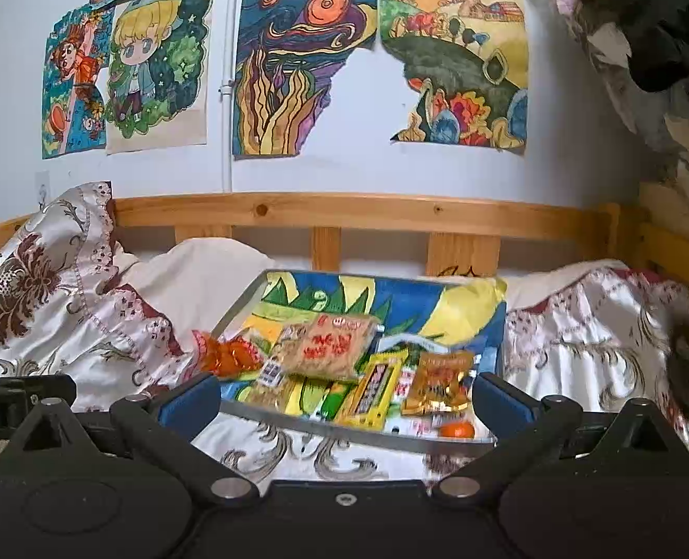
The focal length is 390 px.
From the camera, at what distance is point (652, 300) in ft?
1.147

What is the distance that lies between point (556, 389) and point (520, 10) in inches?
24.46

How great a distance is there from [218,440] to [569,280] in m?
0.486

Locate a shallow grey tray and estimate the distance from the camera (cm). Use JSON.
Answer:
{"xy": [290, 421], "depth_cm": 37.3}

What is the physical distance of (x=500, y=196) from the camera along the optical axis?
63.2cm

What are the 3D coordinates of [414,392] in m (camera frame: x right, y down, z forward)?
(0.070, 0.115, 0.379)

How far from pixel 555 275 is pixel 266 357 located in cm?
41.9

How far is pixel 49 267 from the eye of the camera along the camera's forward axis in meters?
0.473

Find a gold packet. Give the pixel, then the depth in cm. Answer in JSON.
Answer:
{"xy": [441, 381], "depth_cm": 38.3}

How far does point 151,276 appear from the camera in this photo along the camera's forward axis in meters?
0.553

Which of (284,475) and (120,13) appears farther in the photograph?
(120,13)

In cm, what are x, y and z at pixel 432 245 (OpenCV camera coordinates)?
(14.0, -5.4, 60.9)

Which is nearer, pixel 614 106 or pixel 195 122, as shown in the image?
pixel 614 106

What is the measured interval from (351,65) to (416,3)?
0.543 feet

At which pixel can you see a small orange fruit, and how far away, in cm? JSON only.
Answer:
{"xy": [457, 429], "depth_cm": 33.2}

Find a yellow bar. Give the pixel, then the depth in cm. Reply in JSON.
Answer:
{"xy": [373, 394], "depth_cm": 37.7}

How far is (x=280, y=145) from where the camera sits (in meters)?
0.659

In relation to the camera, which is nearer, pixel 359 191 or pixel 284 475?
pixel 284 475

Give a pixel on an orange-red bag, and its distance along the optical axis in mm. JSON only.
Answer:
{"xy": [230, 357], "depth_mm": 448}

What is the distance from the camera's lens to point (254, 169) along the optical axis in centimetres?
67.8

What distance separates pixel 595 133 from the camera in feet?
1.842

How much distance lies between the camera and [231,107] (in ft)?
2.115
